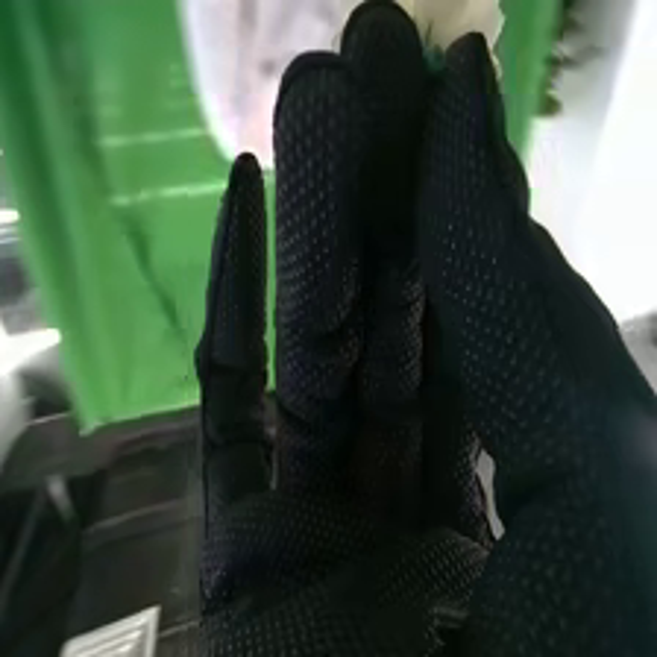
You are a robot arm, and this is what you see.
**Question:** Next: the point at (57, 379) or the point at (165, 382), which is closer to the camera?
**Answer:** The nearer one is the point at (165, 382).

**Question:** Is the point at (45, 30) out past 20 in from the camera? Yes or no?
**Answer:** Yes

**Question:** Please report the distance between the lens and the point at (83, 136). Report lengths in inches.
**Answer:** Roughly 36 in.

**Question:** I want to know how far the point at (74, 376) is from the camera. Report lengths in inches.
**Answer:** Approximately 42 in.

**Question:** Please tell me the depth of the point at (60, 224) as seen from the camera. Report lengths in inches.
**Answer:** Its depth is about 37 in.

**Question:** Estimate the camera's range to the point at (127, 74). Report lengths in inches.
**Answer:** It's about 36 in away.

**Question:** How much distance lies between the point at (165, 382) and the point at (60, 224), point to point, in inches?
**Answer:** I'd say 16 in.

